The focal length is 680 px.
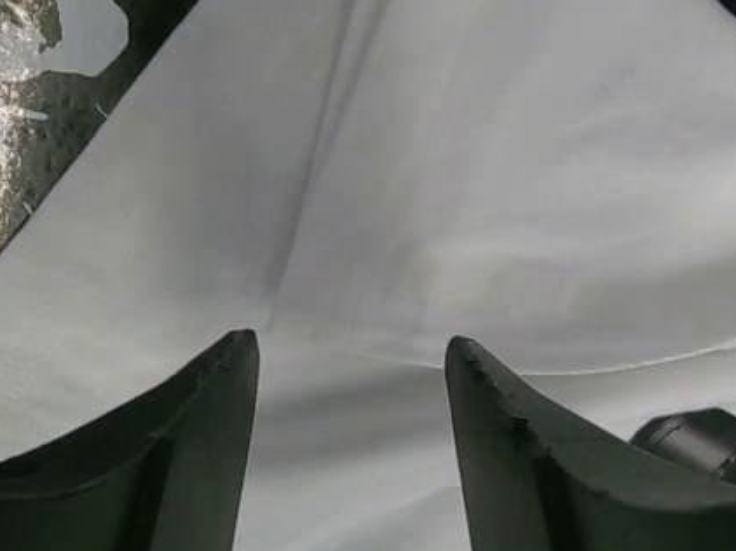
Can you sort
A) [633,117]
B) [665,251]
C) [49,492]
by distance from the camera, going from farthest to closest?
[665,251] > [633,117] > [49,492]

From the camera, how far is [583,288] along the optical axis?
0.186 m

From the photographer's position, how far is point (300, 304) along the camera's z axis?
16.9 cm

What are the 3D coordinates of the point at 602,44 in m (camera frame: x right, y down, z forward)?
(0.054, -0.053, 0.155)

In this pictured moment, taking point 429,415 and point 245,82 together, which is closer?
point 245,82

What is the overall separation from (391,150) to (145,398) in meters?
0.080

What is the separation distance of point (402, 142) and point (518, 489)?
88mm

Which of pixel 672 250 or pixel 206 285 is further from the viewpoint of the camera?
pixel 672 250

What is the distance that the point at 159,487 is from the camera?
0.083 metres

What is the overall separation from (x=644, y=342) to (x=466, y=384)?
9.2 cm

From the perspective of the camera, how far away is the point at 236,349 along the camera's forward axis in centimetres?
13.4

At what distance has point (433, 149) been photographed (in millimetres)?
158

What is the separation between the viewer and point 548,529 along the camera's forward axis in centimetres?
7.6

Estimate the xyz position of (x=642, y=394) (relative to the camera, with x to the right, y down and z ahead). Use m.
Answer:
(0.085, 0.037, 0.210)

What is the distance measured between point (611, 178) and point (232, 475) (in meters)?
0.116

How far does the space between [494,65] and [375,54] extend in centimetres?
2.8

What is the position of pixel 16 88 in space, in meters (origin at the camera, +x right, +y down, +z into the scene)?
(-0.070, -0.037, 0.133)

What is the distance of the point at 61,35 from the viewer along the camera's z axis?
13.0cm

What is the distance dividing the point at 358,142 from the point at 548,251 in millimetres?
60

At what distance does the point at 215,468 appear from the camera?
11.4 cm

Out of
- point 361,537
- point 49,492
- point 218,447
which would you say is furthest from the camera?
point 361,537

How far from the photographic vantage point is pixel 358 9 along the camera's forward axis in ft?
0.461

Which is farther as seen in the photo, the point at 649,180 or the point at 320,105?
the point at 649,180
